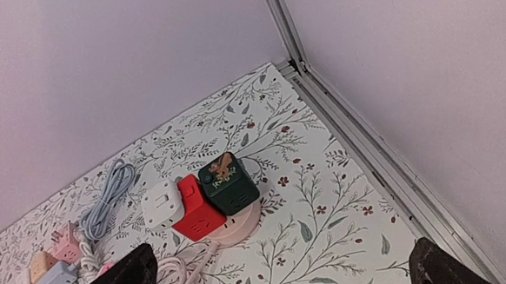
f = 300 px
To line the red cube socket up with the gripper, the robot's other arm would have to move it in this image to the right.
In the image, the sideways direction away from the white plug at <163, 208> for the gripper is right.
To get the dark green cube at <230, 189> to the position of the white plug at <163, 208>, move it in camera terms 8 centimeters to the left, 2 centimeters down and 2 centimeters back.
